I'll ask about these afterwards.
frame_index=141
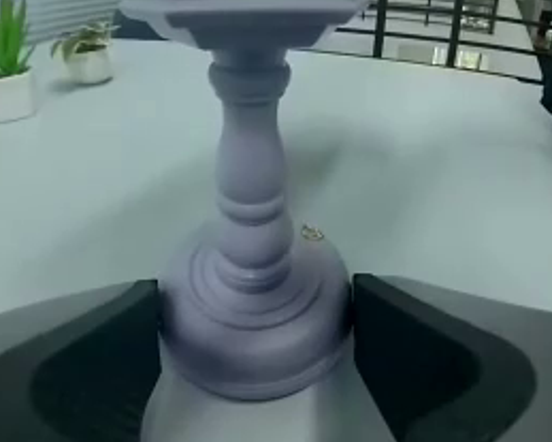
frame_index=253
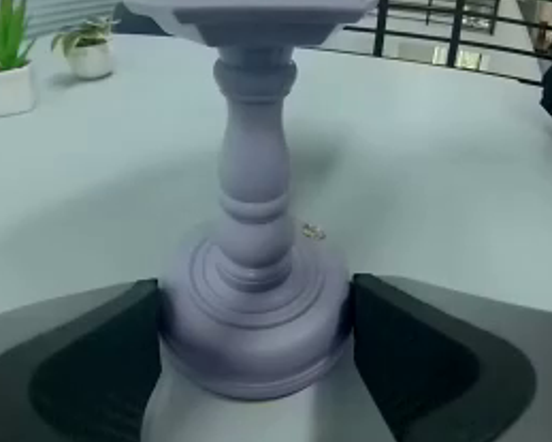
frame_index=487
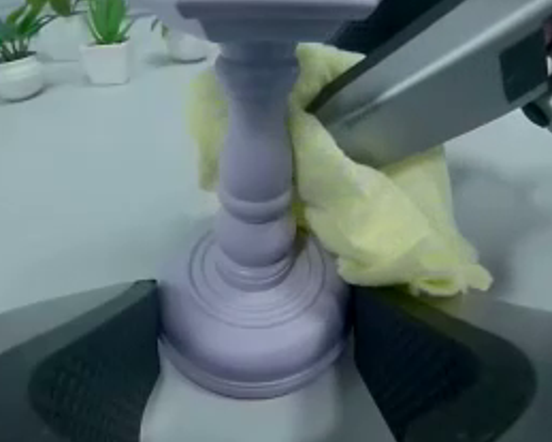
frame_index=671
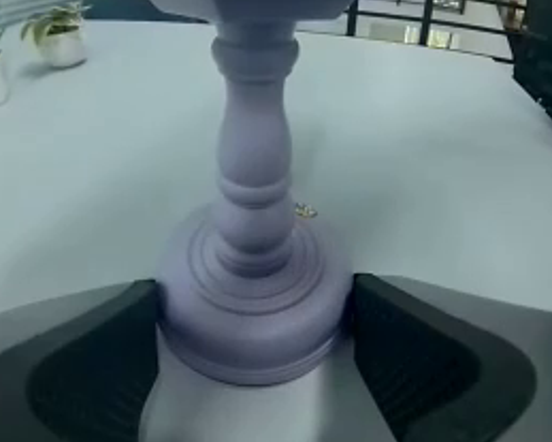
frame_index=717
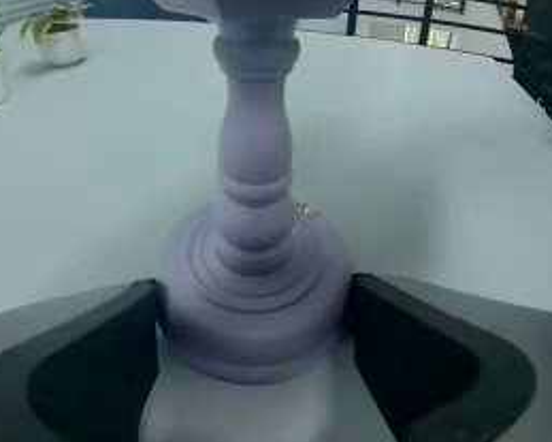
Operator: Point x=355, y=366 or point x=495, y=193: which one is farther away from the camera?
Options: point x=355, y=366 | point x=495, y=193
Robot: point x=495, y=193
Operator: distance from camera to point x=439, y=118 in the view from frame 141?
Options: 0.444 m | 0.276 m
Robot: 0.276 m
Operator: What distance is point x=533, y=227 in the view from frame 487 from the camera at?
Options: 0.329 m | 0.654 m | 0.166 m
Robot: 0.166 m
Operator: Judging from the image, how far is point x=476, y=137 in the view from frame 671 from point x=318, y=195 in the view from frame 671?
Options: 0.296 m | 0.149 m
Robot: 0.149 m
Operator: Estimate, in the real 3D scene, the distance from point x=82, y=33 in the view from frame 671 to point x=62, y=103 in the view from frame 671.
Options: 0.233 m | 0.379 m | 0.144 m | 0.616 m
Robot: 0.144 m
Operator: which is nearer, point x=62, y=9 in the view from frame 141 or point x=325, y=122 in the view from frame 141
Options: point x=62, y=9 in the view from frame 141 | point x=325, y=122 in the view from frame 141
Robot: point x=325, y=122 in the view from frame 141
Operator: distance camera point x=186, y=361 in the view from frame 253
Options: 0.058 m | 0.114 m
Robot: 0.114 m
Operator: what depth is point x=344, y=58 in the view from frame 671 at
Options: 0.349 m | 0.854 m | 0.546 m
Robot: 0.349 m
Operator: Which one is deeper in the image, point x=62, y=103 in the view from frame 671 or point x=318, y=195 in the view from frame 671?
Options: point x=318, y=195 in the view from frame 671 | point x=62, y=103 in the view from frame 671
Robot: point x=62, y=103 in the view from frame 671
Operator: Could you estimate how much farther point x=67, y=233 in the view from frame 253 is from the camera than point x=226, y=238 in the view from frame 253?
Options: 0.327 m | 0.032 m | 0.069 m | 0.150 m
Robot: 0.069 m
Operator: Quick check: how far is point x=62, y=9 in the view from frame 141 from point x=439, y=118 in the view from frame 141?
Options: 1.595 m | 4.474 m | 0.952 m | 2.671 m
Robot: 0.952 m
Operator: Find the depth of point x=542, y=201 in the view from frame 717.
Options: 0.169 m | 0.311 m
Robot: 0.169 m
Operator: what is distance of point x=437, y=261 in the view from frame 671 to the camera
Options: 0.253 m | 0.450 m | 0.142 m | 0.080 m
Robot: 0.142 m
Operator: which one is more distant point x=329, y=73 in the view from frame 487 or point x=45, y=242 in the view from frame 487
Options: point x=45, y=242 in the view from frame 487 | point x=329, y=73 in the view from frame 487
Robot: point x=45, y=242 in the view from frame 487
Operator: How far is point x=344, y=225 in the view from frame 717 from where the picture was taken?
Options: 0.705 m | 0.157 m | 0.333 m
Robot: 0.157 m
